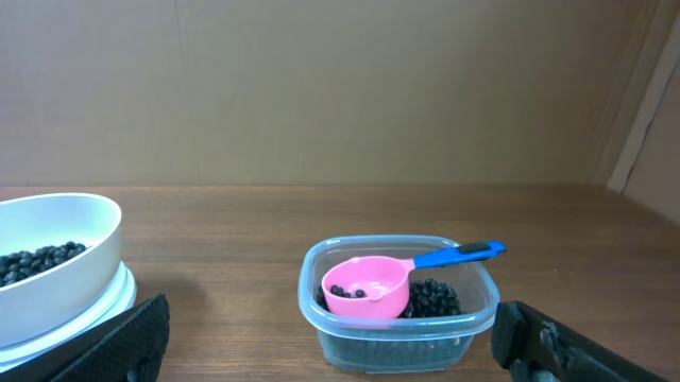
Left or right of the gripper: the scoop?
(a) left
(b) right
b

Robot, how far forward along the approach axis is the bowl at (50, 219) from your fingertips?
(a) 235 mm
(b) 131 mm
a

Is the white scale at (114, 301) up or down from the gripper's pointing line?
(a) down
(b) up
a

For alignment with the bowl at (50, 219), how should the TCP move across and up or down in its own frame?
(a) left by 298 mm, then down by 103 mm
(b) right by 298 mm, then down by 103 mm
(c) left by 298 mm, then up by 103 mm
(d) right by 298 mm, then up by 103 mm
a

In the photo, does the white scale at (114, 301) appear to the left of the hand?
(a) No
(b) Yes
b

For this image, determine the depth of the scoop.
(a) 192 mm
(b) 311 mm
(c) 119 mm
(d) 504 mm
b

